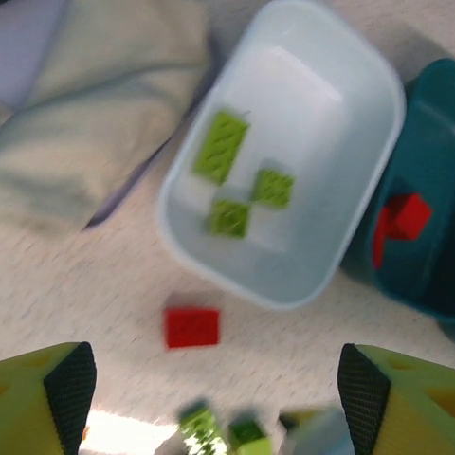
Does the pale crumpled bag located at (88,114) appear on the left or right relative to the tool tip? Left.
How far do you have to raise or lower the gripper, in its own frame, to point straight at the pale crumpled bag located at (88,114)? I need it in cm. Up 2.4 centimeters.
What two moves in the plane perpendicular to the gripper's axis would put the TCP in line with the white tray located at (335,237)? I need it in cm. Right 10.4 centimeters / down 8.3 centimeters.
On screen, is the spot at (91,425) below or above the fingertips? Below.
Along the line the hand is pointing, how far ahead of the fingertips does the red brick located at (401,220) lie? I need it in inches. 10.8 inches.
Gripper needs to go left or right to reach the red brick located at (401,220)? Right.
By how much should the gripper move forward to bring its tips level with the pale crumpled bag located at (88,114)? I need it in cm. 20.7 centimeters.
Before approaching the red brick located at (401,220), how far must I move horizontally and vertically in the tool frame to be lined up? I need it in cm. Right 18.9 centimeters / down 9.2 centimeters.
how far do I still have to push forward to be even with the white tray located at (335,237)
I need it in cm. 22.1 centimeters.
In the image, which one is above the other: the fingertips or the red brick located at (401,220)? The red brick located at (401,220).
